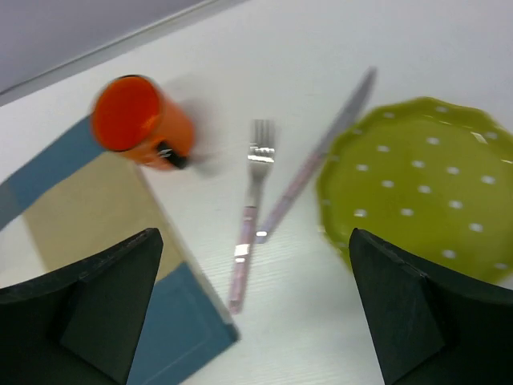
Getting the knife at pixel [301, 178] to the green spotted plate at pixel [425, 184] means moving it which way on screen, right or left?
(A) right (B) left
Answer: (A)
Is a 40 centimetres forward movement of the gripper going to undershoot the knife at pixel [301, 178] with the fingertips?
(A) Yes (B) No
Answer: (B)
